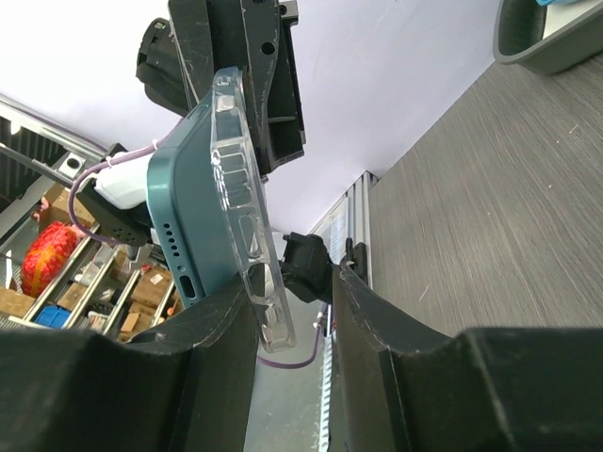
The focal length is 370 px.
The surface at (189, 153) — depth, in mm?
109 mm
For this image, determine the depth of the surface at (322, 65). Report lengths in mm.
668 mm
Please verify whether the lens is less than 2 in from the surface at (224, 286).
no
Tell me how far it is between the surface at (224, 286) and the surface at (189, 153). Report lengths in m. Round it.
0.04 m
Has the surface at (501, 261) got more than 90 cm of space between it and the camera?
no
